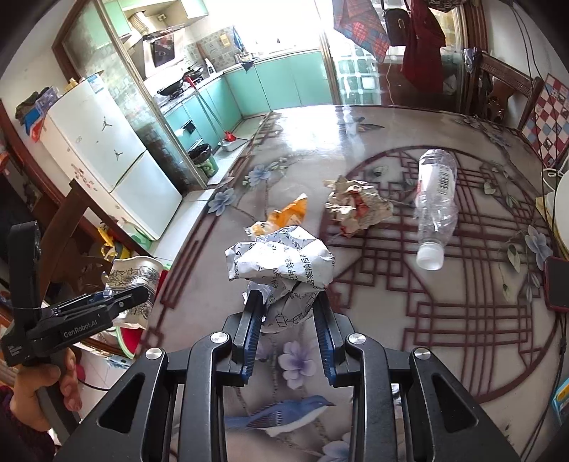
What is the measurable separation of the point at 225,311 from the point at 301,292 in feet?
0.65

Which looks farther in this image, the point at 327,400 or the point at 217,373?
the point at 327,400

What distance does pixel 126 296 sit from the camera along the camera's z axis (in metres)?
0.17

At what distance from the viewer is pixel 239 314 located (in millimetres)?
97

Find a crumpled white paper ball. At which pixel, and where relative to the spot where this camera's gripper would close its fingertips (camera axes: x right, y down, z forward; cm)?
[281,267], offset (-0.3, -2.4, -2.9)

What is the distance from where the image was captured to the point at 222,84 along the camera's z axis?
81.57 inches

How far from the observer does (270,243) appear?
11.8 cm

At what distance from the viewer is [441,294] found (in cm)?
19.8

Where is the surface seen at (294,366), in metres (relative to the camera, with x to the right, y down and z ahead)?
(0.009, 0.135, 0.205)

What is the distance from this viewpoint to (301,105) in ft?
7.52

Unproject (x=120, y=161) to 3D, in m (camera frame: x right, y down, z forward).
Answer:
(-1.204, -0.575, 1.186)

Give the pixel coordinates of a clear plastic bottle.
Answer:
(435, 202)

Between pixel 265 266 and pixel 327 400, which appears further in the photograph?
pixel 327 400

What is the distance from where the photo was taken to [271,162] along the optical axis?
427 mm

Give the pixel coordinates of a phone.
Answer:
[556, 284]

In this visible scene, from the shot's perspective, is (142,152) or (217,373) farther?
(142,152)

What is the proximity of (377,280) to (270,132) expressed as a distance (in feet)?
1.48

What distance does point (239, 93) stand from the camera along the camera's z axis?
7.444ft

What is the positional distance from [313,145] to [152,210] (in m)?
1.60

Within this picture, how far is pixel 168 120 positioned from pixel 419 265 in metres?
2.10
